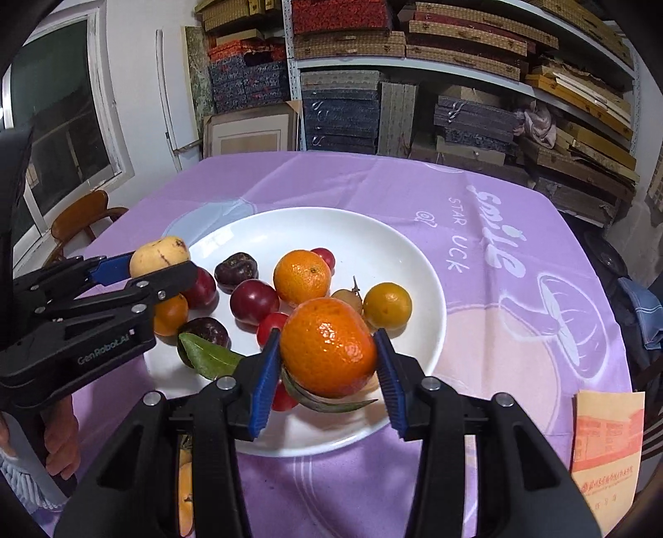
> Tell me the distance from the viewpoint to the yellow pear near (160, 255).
136 mm
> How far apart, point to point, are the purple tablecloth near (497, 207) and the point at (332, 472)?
453 mm
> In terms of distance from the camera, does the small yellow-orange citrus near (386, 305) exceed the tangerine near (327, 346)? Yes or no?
yes
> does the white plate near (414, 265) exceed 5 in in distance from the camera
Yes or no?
yes
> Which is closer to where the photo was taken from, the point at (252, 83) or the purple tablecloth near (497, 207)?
the purple tablecloth near (497, 207)
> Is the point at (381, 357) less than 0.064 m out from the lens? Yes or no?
no
